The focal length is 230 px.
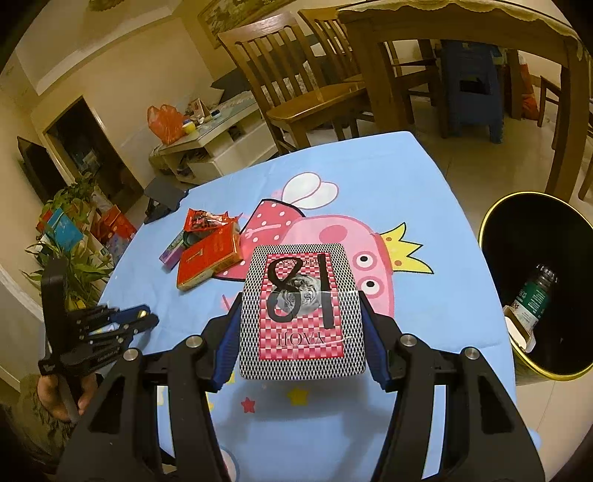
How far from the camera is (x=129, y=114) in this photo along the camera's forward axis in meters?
2.158

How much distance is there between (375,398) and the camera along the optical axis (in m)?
0.110

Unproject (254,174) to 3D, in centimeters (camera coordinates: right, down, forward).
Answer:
(-8.1, -11.5, 38.8)

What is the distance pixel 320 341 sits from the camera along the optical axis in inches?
3.66

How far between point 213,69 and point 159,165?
1782 millimetres

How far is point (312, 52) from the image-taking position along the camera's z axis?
0.879 meters

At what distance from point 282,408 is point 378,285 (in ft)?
0.385

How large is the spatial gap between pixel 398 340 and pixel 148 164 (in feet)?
11.723

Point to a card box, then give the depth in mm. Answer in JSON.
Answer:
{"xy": [302, 311], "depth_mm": 99}

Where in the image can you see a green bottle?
(533, 293)

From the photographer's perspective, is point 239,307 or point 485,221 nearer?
point 239,307

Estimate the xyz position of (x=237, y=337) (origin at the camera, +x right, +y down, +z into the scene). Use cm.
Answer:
(-2.8, 4.4, 9.2)

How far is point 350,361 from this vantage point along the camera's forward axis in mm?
89

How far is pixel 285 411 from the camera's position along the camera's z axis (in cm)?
11.8

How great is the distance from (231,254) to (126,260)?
35.2 cm

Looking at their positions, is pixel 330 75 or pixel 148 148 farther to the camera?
pixel 148 148

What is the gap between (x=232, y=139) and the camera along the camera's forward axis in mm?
1329

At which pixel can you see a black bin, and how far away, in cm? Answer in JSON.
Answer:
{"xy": [493, 218], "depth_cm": 19.7}

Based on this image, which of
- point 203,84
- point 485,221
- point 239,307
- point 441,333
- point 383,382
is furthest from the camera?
point 203,84

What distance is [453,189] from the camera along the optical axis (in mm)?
792
